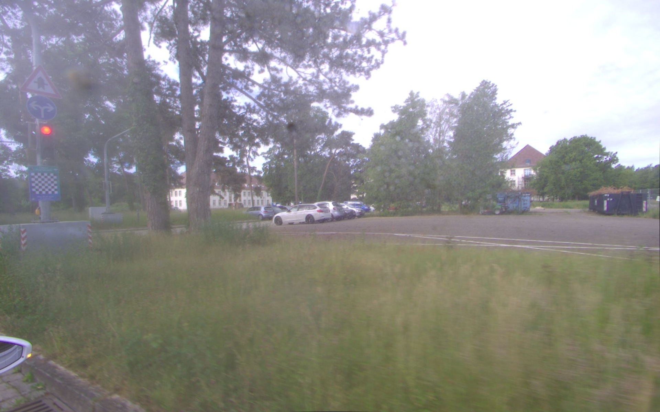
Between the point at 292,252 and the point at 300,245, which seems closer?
the point at 292,252

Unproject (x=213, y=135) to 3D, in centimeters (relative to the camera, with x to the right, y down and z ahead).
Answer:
(-410, -260, 1191)

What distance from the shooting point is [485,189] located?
26.6m

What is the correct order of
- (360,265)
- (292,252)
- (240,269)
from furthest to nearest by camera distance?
(292,252), (240,269), (360,265)

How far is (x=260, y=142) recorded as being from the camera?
625 inches

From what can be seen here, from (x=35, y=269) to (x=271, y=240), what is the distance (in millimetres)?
5153

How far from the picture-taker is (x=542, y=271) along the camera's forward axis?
4.73m

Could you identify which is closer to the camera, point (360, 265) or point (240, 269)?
point (360, 265)

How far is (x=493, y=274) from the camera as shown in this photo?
5165 mm

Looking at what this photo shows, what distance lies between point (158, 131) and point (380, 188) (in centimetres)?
2296

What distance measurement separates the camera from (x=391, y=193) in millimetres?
27682

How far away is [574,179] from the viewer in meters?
61.4

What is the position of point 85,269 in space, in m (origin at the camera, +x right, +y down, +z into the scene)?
(-4.01, 0.90, 5.52)

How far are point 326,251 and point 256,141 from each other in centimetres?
971

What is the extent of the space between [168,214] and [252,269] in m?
7.08

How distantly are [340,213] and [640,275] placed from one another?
2261 cm

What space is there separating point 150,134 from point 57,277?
7.33 metres

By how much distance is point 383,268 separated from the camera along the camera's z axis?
18.6 ft

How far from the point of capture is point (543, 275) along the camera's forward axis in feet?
14.4

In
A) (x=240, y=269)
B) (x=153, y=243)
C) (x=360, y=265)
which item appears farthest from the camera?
(x=153, y=243)

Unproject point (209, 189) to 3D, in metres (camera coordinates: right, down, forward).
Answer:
(-4.23, -0.77, 11.79)

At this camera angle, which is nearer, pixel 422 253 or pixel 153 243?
pixel 422 253

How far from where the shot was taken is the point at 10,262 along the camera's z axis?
6.32 meters
